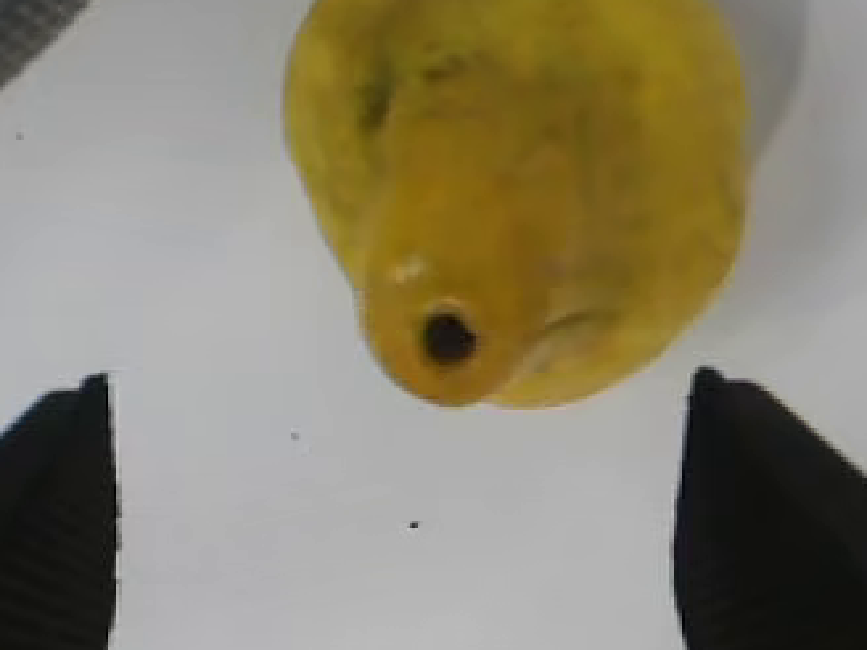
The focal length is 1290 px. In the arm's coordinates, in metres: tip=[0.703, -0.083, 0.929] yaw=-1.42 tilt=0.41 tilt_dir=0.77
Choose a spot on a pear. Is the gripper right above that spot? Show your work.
Pear: pixel (522, 149)
Spot straight below the gripper: (442, 398)
Error right in the image ≈ 0.007 m
Error up in the image ≈ 0.027 m
Image right, in the arm's axes = (cos(yaw), sin(yaw)) = (cos(-1.42), sin(-1.42)) = (0.150, -0.989)
Image up, in the arm's axes = (-sin(yaw), cos(yaw)) = (0.989, 0.150)
Move = error right × image right + error up × image up = 0.007 × (0.150, -0.989) + 0.027 × (0.989, 0.150) = (0.028, -0.003) m
Goal = tip + move = (0.703, -0.083) + (0.028, -0.003) = (0.731, -0.086) m
Length of the move = √(0.028² + (-0.003)²) = 0.028 m
Lined up (within 0.02 m)? 0.028 ≥ 0.02, so no
